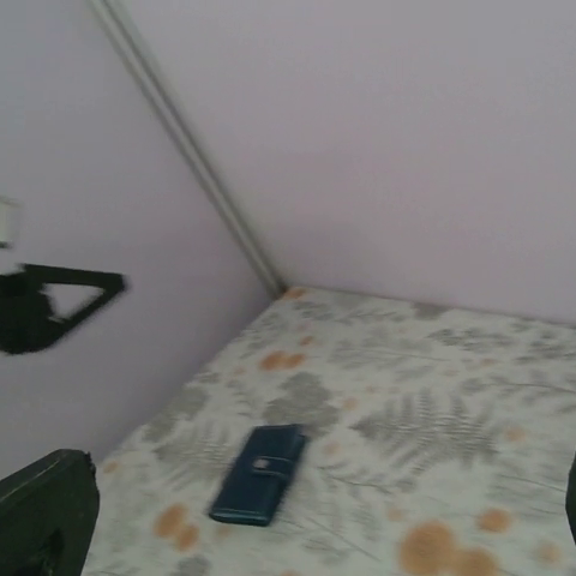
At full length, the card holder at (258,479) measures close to 0.107 m.
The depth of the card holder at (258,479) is 0.503 m.
